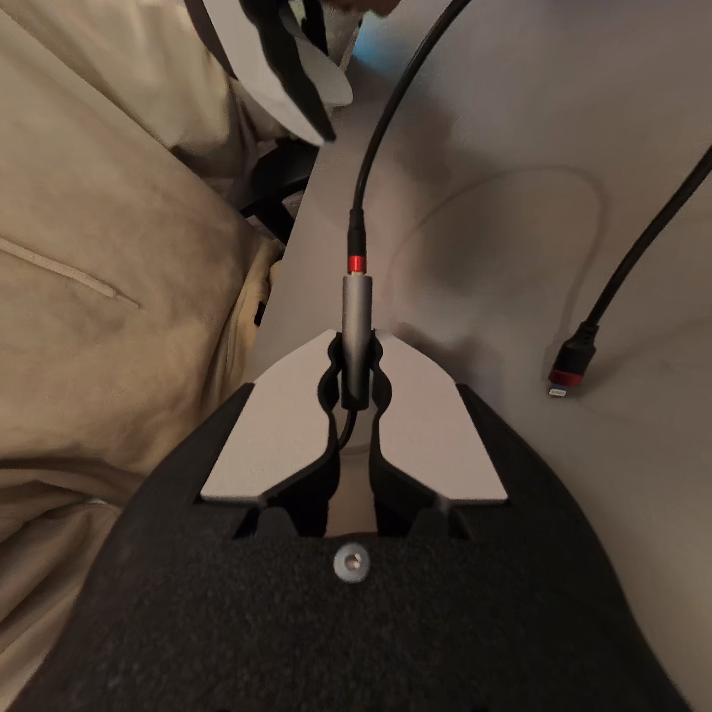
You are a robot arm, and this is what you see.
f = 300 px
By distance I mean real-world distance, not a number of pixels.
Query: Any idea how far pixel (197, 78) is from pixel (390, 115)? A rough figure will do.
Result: 34 cm
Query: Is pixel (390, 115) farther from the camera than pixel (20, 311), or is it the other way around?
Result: pixel (20, 311)
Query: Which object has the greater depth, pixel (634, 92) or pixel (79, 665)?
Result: pixel (634, 92)
